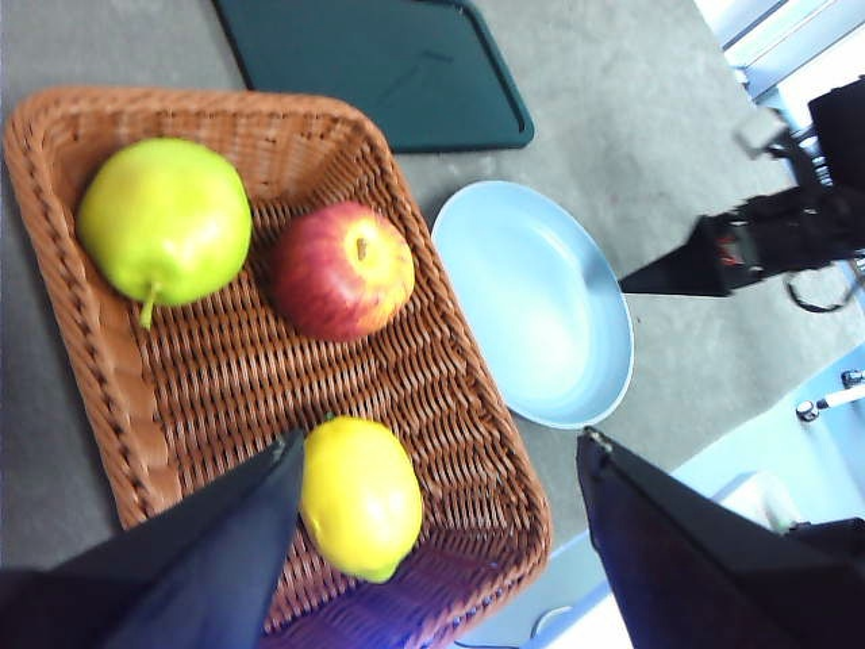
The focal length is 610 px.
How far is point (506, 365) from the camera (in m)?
0.448
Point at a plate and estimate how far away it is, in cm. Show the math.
Position in the image: (533, 304)
Edge pixels: (488, 182), (597, 422)
Size in pixels = sqrt((597 - 488)**2 + (422 - 182)**2) = 264 px
True size ~ 20.8 cm
Depth = focal length * true size / size in pixels = 610 * 20.8 / 264 = 48.1 cm
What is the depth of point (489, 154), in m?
0.533
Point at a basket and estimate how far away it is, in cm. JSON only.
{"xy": [80, 313], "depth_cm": 24.3}
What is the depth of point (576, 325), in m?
0.510
